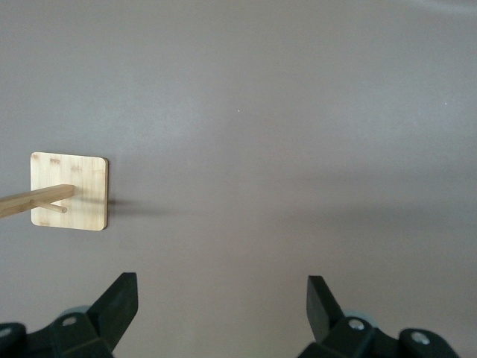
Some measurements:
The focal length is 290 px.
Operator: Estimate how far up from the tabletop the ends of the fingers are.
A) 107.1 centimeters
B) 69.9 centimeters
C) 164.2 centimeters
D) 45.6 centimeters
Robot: D) 45.6 centimeters
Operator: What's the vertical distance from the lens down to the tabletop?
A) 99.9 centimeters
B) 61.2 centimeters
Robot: B) 61.2 centimeters
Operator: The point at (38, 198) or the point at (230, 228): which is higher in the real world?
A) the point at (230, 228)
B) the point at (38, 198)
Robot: B) the point at (38, 198)
